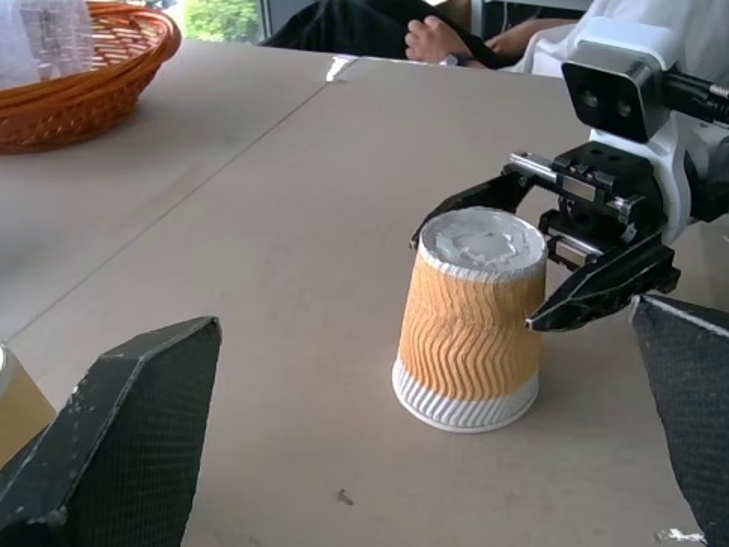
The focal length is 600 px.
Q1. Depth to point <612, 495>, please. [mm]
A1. 237 millimeters

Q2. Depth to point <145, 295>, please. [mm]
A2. 352 millimeters

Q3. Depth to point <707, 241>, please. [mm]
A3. 385 millimeters

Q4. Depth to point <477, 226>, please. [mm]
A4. 255 millimeters

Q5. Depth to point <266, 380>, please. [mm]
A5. 294 millimeters

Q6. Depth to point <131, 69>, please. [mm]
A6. 505 millimeters

